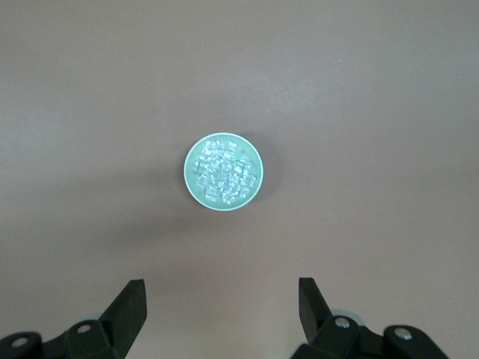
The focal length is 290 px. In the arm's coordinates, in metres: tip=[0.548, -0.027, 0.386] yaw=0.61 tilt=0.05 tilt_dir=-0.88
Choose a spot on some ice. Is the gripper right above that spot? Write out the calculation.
Ice: pixel (223, 169)
Spot straight below the gripper: (232, 180)
Offset right in the image ≈ -0.016 m
Offset up in the image ≈ 0.019 m
Image right, in the arm's axes = (cos(yaw), sin(yaw)) = (cos(0.61), sin(0.61)) = (0.820, 0.573)
Image up, in the arm's axes = (-sin(yaw), cos(yaw)) = (-0.573, 0.820)
Move = offset right · image right + offset up · image up = -0.016 · (0.820, 0.573) + 0.019 · (-0.573, 0.820) = (-0.024, 0.006) m
Target = tip + move = (0.548, -0.027) + (-0.024, 0.006) = (0.524, -0.021) m
Distance to move = √((-0.024)² + 0.006²) = 0.025 m
Lined up (within 0.02 m)? 0.025 ≥ 0.02, so no
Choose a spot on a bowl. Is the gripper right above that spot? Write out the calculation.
Bowl: pixel (188, 176)
Spot straight below the gripper: (232, 180)
Offset right in the image ≈ -0.074 m
Offset up in the image ≈ 0.011 m
Image right, in the arm's axes = (cos(yaw), sin(yaw)) = (cos(0.61), sin(0.61)) = (0.820, 0.573)
Image up, in the arm's axes = (-sin(yaw), cos(yaw)) = (-0.573, 0.820)
Move = offset right · image right + offset up · image up = -0.074 · (0.820, 0.573) + 0.011 · (-0.573, 0.820) = (-0.067, -0.033) m
Target = tip + move = (0.548, -0.027) + (-0.067, -0.033) = (0.481, -0.060) m
Distance to move = √((-0.067)² + (-0.033)²) = 0.075 m
Lined up (within 0.02 m)? 0.075 ≥ 0.02, so no
